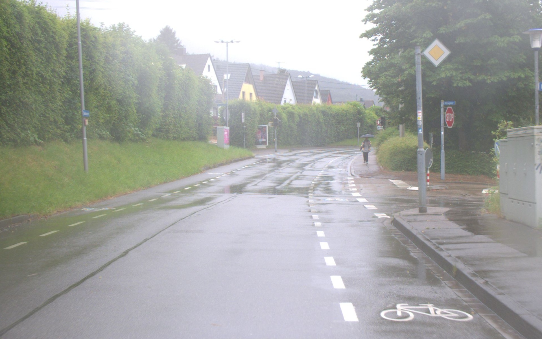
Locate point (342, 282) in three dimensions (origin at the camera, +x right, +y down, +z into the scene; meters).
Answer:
(0.80, 1.26, 10.57)

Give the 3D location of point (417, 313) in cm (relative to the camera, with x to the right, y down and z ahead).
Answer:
(136, 134, 887)

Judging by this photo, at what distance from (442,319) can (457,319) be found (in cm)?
13

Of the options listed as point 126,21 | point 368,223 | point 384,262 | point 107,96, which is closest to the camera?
point 384,262

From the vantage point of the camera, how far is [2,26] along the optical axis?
26719 millimetres

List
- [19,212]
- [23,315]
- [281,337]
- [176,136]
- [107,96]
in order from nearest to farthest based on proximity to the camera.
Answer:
1. [281,337]
2. [23,315]
3. [19,212]
4. [107,96]
5. [176,136]

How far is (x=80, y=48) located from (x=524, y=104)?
1994 cm

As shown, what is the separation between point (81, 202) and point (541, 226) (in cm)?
1296

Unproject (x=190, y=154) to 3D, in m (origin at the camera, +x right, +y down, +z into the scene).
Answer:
(-3.95, -0.56, 48.27)

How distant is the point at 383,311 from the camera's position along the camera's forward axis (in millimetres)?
8879

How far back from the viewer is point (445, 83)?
43.5m

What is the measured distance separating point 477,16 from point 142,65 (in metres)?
15.6

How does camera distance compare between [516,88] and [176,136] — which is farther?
[176,136]

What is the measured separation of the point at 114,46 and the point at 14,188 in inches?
694

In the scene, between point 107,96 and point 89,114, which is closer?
point 89,114

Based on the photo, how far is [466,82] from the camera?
40.5m

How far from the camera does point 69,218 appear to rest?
24394 mm

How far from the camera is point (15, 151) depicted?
88.4 feet

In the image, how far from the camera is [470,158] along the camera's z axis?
4367 centimetres

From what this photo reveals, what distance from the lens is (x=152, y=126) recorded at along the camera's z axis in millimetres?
48188

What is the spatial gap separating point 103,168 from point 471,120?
18779 millimetres

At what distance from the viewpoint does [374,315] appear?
882cm
